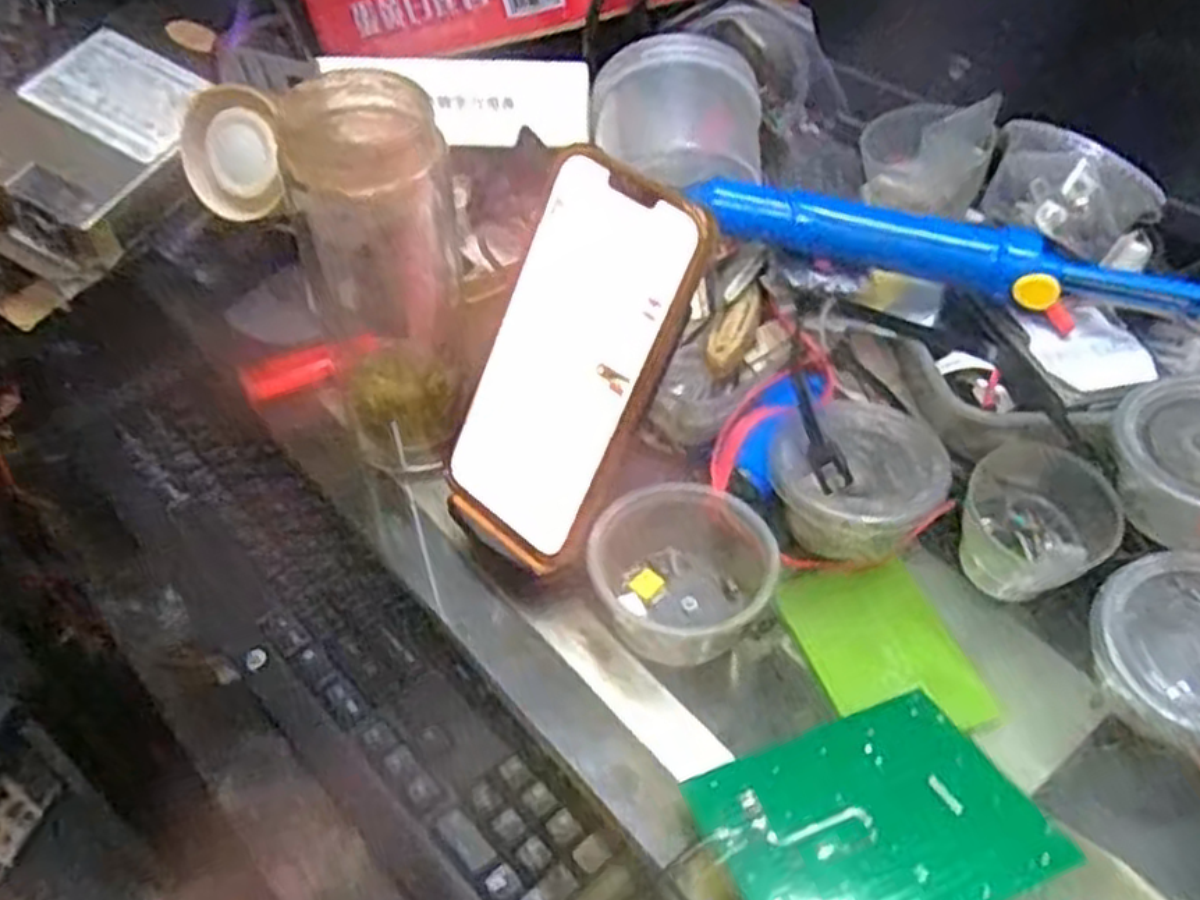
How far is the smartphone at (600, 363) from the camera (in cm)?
41.7
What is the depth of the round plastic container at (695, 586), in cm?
43.4
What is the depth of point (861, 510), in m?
0.441
